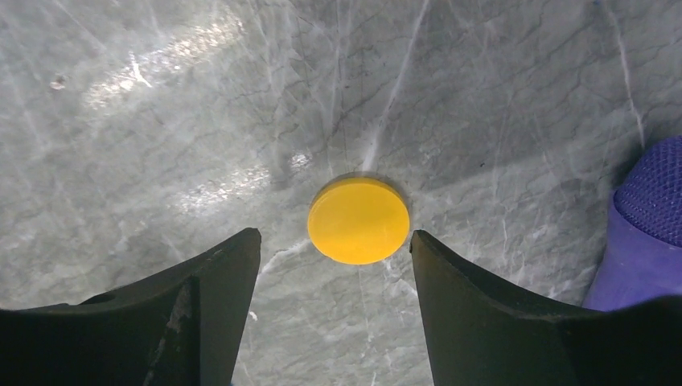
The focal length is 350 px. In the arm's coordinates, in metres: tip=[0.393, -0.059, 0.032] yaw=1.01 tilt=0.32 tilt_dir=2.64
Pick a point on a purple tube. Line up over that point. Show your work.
Purple tube: pixel (640, 268)
Spot straight below the gripper: (336, 209)
Error right in the picture ≈ 0.128 m
Error up in the picture ≈ -0.009 m
Picture right, in the arm's axes = (cos(yaw), sin(yaw)) = (cos(1.01), sin(1.01)) = (0.532, 0.847)
Picture up, in the arm's axes = (-sin(yaw), cos(yaw)) = (-0.847, 0.532)
Move = error right × picture right + error up × picture up = 0.128 × (0.532, 0.847) + (-0.009) × (-0.847, 0.532) = (0.076, 0.104) m
Goal = tip + move = (0.393, -0.059) + (0.076, 0.104) = (0.469, 0.045) m
Distance to move = √(0.076² + 0.104²) = 0.129 m
Lined up before the move (within 0.02 m)? 0.129 ≥ 0.02, so no
